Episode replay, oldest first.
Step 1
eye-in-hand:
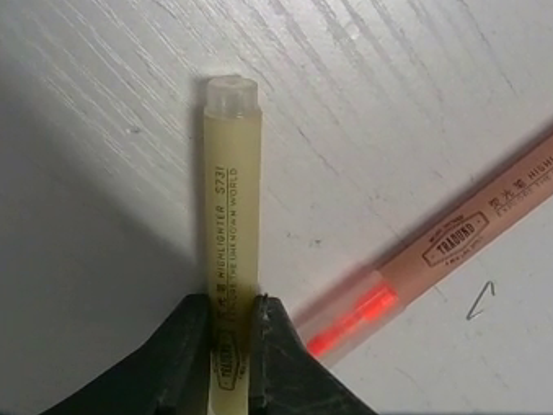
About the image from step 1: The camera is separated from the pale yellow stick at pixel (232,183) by 131 millimetres.
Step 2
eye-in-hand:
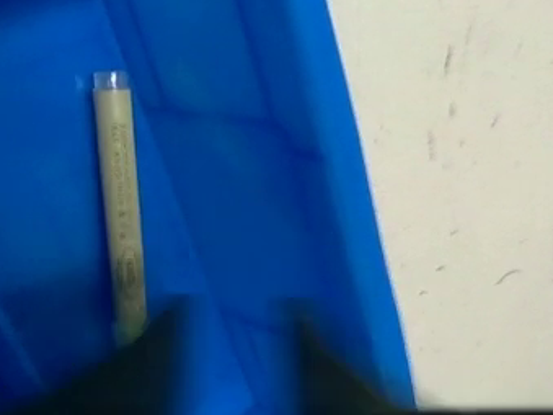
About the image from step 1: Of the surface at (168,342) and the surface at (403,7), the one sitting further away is the surface at (403,7).
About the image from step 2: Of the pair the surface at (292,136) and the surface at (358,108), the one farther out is the surface at (358,108).
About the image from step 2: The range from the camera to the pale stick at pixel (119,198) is 201 millimetres.
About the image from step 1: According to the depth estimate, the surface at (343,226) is 151 millimetres from the camera.
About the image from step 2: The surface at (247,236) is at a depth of 204 millimetres.
